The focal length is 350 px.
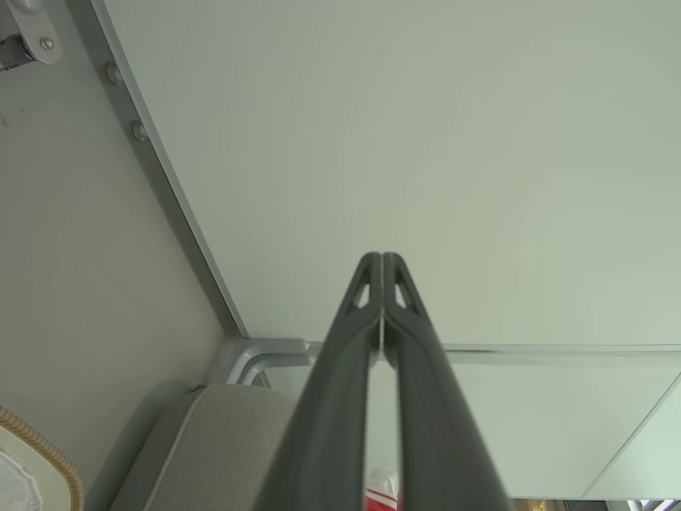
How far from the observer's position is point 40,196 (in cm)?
49.2

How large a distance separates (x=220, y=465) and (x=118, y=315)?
1.005 ft

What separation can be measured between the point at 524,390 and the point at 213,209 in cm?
86.5

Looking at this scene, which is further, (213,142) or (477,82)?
(213,142)

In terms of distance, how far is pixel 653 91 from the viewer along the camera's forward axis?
420 mm

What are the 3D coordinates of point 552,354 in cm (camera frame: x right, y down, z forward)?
(49.1, 23.0, 76.0)

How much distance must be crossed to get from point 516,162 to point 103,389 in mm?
764

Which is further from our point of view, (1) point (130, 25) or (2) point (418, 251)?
(2) point (418, 251)

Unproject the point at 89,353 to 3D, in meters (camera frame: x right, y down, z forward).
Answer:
(-0.392, 0.153, 0.567)

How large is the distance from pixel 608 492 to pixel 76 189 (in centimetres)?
172.5

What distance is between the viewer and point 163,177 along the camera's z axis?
2.384ft

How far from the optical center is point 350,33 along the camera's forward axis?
46.4cm

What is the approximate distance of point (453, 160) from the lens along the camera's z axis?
54.5 centimetres

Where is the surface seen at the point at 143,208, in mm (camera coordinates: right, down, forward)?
(-370, -90, 676)

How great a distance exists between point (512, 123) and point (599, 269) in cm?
34.5

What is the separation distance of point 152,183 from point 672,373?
1222 mm

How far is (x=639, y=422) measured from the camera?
85.4 centimetres

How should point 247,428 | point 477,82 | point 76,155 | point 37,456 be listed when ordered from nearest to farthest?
point 37,456 → point 477,82 → point 76,155 → point 247,428

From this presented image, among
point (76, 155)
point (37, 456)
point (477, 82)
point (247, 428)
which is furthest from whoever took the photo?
point (247, 428)

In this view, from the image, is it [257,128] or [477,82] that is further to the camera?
[257,128]

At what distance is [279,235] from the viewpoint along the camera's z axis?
701 millimetres

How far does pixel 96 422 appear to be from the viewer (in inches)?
22.62

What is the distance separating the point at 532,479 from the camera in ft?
3.701
